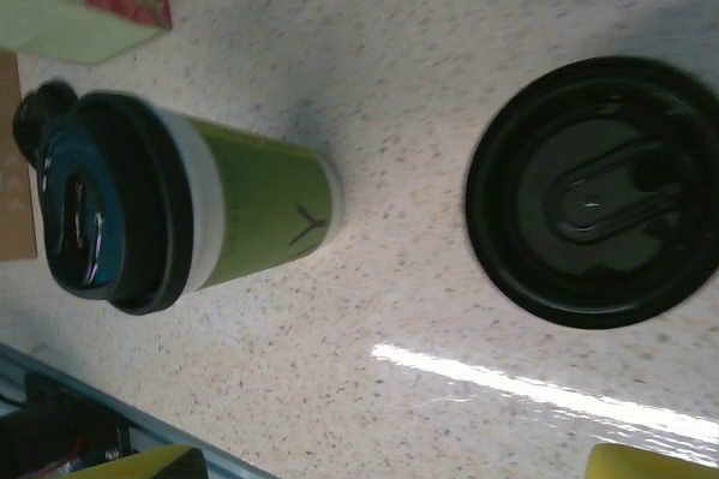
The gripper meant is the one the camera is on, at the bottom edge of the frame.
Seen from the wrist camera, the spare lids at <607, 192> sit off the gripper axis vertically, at 3.0 centimeters up.
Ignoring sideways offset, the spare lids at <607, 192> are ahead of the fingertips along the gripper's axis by 10.0 centimeters.
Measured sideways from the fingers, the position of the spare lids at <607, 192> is 7.8 centimeters right.
